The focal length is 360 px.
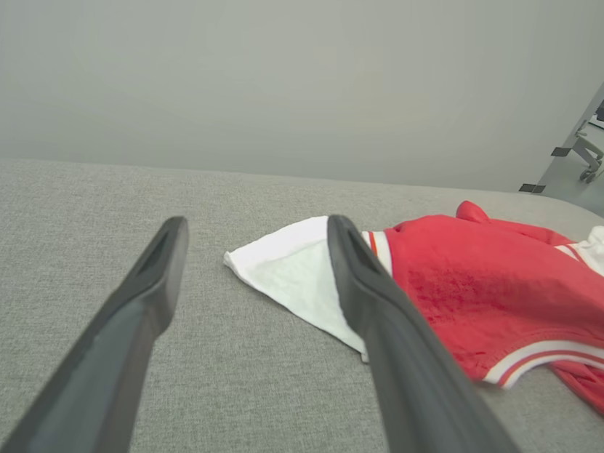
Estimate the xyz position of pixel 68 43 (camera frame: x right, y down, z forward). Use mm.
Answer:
(-359, -284, 479)

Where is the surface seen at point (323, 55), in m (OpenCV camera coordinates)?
(0.035, -0.284, 0.585)

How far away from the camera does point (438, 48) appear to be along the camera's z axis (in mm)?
623

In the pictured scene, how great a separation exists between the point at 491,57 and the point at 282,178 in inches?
18.73

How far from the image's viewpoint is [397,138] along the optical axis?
2.349ft

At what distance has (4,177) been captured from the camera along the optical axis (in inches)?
12.03

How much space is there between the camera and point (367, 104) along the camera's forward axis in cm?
65.8

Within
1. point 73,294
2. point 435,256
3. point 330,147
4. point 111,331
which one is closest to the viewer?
point 111,331

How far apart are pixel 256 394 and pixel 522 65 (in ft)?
2.425

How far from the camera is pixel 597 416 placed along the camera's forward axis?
26.6 cm

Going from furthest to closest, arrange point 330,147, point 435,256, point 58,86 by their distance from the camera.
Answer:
point 330,147
point 58,86
point 435,256

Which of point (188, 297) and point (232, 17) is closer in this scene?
point (188, 297)

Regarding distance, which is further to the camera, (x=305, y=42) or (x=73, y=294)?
(x=305, y=42)

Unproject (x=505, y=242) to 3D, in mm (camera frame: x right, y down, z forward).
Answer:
(144, 11, 280)

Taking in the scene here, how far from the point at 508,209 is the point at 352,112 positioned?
0.292 meters

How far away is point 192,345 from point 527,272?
0.227 metres

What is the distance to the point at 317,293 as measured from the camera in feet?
0.875

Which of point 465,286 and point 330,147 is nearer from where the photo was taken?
point 465,286

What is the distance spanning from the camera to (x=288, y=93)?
2.007 feet

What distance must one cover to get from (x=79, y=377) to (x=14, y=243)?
25.6 cm

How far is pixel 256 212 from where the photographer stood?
13.88 inches

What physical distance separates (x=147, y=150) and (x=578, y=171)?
2.359 metres

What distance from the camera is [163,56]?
1.724 feet
